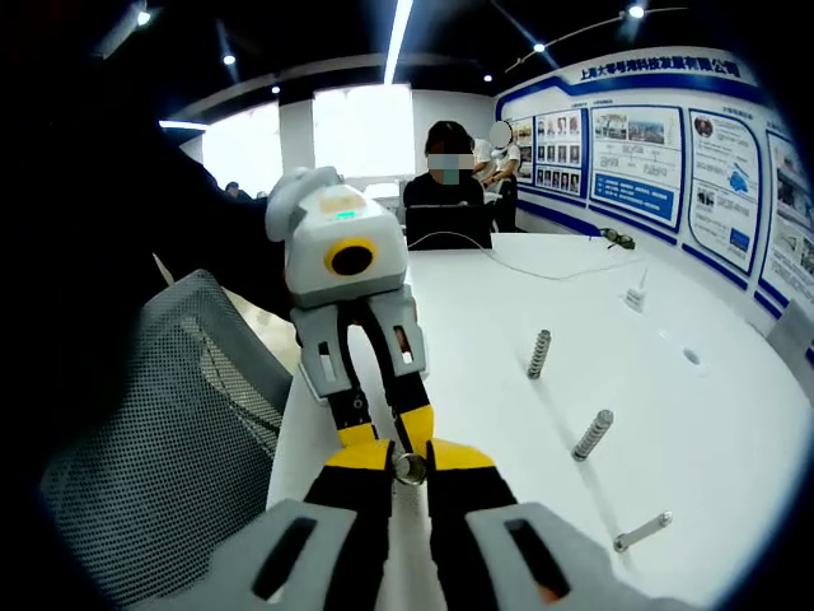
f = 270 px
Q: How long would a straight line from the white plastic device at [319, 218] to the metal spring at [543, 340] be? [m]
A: 0.229 meters
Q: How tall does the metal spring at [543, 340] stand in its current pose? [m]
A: 0.056 meters
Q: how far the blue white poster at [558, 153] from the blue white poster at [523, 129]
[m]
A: 0.988 meters
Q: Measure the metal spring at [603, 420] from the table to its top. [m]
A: 0.057 meters
